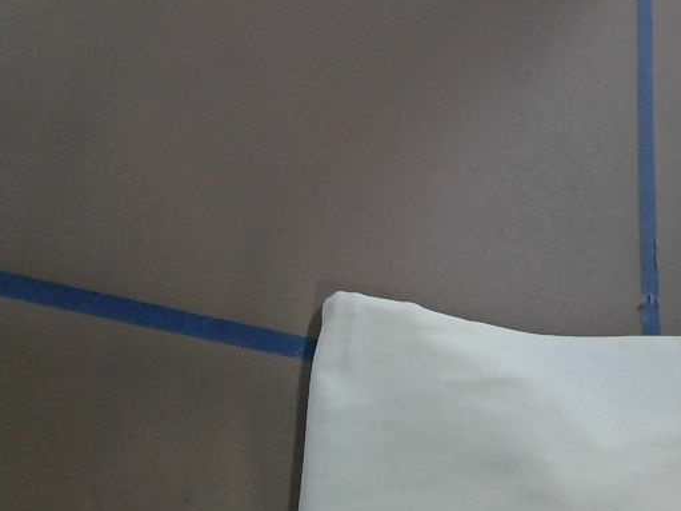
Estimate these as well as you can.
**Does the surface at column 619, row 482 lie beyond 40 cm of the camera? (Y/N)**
N

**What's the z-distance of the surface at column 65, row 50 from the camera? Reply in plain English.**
From the viewpoint of this photo, the surface at column 65, row 50 is 30.8 cm away.

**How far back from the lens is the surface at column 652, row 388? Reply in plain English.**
The camera's distance to the surface at column 652, row 388 comes out to 27.8 cm.

